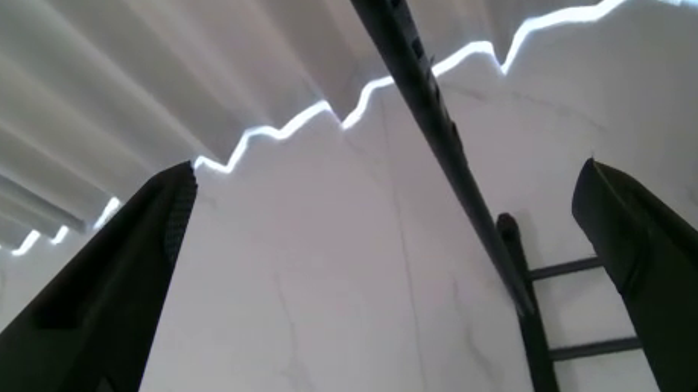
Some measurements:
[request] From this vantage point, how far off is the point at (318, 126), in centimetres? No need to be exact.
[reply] 130 centimetres
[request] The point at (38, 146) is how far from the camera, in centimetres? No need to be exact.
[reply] 125 centimetres
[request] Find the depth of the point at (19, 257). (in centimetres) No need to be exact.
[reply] 156 centimetres
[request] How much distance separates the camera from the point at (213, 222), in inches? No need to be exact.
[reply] 51 inches
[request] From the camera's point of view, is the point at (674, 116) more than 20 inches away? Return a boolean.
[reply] True
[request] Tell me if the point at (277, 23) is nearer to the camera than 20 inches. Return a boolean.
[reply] False
